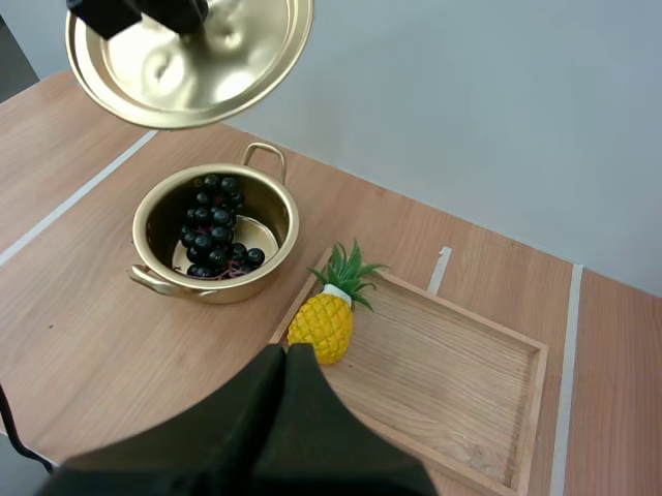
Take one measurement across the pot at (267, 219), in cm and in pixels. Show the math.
Actual size ≈ 15.7 cm
Opposite edges: (188, 168), (240, 300)
Size in the image = √((240 - 188)² + (300 - 168)²) = 142 px
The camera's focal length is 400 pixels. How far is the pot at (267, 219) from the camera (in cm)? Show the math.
Distance from the camera = focal length × actual size / size in the image = 400 × 15.7 / 142 = 44.2 cm
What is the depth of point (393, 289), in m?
0.449
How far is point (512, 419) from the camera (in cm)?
38.4
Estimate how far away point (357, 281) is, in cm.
40.0
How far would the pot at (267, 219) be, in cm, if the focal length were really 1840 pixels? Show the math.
Distance from the camera = focal length × actual size / size in the image = 1840 × 15.7 / 142 = 203.4 cm
